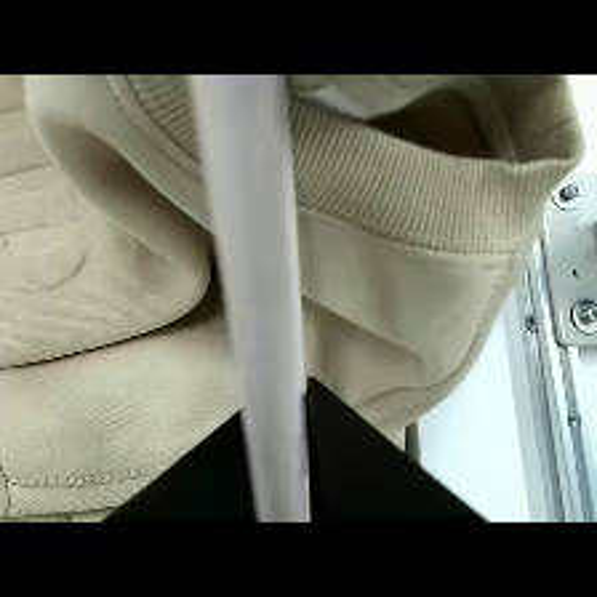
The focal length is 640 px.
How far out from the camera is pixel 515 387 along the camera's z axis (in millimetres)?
347

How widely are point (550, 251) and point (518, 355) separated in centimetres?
5.9

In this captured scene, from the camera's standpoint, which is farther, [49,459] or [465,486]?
[465,486]

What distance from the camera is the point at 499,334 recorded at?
350mm

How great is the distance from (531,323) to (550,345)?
0.015 metres

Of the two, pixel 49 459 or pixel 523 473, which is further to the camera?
pixel 523 473

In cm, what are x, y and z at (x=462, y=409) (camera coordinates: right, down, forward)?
(9.6, 5.3, 33.5)

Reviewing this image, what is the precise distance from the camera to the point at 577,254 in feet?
1.147

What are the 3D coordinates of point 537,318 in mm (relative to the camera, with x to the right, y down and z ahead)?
(141, 5, 349)

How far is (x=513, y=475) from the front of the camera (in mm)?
337

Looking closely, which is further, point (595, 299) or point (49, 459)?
point (595, 299)

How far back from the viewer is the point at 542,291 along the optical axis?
0.348 metres

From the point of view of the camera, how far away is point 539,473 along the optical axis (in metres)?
0.340

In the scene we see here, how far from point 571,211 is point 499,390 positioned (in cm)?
10.7

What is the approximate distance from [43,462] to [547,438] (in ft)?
0.841

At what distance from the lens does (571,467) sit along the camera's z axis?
33.9cm

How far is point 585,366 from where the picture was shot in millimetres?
354

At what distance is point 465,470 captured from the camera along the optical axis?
1.080 ft

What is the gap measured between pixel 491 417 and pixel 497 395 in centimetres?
1.2

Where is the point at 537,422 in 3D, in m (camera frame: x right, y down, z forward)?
(0.139, 0.061, 0.345)
